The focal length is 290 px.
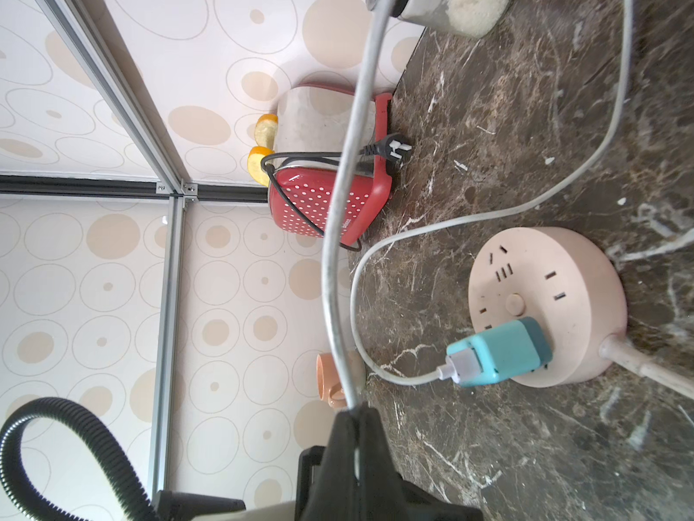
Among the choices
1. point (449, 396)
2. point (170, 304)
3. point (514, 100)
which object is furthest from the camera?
point (170, 304)

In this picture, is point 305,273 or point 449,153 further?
point 305,273

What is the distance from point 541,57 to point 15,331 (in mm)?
964

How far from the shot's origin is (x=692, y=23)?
130 mm

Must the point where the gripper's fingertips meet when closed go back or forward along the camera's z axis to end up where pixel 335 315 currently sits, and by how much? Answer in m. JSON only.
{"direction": "back", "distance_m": 0.018}

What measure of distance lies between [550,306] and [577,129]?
0.108m

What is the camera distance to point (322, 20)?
0.398 metres

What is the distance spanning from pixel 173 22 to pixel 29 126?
38.5 cm

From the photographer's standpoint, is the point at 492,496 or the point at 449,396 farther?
the point at 449,396

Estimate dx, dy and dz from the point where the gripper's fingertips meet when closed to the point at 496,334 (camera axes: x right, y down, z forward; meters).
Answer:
(0.081, -0.011, 0.068)

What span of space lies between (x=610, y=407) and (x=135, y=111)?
0.688 metres

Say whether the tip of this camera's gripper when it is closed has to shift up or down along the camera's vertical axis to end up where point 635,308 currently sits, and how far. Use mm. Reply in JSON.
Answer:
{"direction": "up", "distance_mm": 26}

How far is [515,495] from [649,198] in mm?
231

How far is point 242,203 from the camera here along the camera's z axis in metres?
0.792

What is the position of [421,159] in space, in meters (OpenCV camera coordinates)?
(0.099, -0.124, 0.379)

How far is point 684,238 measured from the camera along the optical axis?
0.438 feet

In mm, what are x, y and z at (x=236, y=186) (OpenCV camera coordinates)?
(-287, -181, 774)

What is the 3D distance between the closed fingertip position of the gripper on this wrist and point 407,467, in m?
0.425

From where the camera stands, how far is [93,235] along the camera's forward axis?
2.284 ft

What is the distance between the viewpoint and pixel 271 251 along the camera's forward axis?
2.565 feet

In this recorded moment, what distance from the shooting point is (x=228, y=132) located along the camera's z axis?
1.939 ft

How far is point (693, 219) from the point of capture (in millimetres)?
130

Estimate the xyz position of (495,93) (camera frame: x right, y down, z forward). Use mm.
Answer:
(131, -137, 251)

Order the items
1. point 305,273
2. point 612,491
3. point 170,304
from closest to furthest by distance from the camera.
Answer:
1. point 612,491
2. point 170,304
3. point 305,273

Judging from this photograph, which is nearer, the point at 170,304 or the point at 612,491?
the point at 612,491

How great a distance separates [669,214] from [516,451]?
19.6 centimetres

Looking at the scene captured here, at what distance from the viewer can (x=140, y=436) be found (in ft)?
2.051
